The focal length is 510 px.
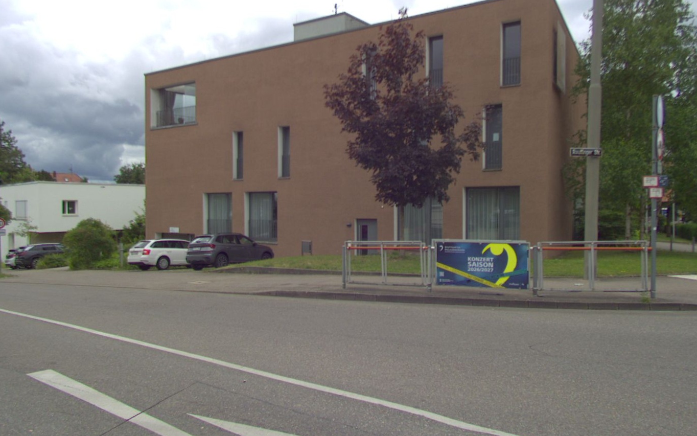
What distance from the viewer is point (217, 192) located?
28016 millimetres

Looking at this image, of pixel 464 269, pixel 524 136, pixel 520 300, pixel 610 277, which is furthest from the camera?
pixel 524 136

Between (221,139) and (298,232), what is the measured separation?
7.13m

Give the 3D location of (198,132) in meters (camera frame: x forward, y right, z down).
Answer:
(28.64, -8.56, -4.73)

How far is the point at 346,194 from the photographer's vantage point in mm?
23911

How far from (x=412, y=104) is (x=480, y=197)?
7.50 metres

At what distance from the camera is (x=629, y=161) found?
18511mm

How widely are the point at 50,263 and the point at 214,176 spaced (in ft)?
47.0

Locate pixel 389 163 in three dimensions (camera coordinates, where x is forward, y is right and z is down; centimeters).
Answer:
(1678, 132, -175)

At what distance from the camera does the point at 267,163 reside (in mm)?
26167

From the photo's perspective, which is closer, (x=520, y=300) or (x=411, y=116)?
(x=520, y=300)

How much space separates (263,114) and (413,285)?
1755cm

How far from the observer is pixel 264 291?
12.9 meters

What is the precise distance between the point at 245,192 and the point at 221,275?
9320mm

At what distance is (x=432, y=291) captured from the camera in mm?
10804

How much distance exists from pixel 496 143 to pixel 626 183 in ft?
15.9

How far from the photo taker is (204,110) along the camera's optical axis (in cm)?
2833

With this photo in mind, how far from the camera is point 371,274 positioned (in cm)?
1436

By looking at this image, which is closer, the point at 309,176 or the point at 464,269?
the point at 464,269

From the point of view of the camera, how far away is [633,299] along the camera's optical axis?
9520 mm

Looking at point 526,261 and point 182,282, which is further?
point 182,282

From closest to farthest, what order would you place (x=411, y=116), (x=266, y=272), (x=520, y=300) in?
(x=520, y=300)
(x=411, y=116)
(x=266, y=272)

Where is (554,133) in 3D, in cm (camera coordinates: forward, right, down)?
(2085, 826, -329)
